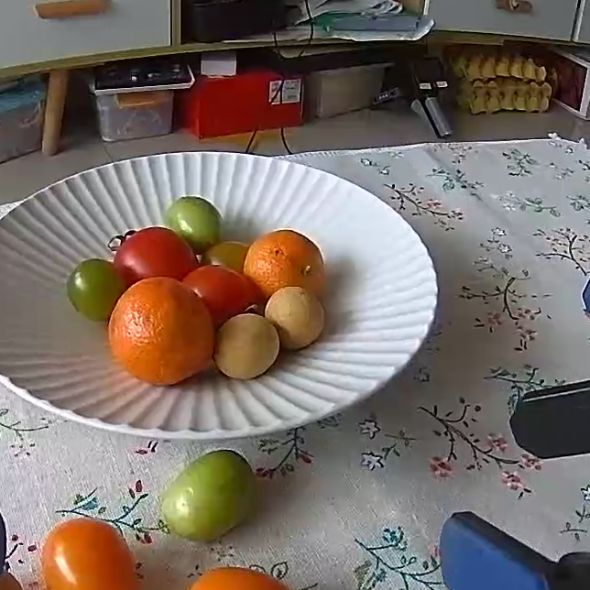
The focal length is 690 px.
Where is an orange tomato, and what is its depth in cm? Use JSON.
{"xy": [88, 571], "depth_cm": 20.0}
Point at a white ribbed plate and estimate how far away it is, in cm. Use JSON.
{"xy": [22, 327], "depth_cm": 27.7}
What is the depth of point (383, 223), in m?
0.319
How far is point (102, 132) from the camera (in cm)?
122.9
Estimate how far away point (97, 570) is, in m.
0.201
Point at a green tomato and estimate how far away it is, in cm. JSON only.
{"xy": [210, 497], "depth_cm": 22.5}
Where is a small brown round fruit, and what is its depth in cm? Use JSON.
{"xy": [297, 314], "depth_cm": 27.0}
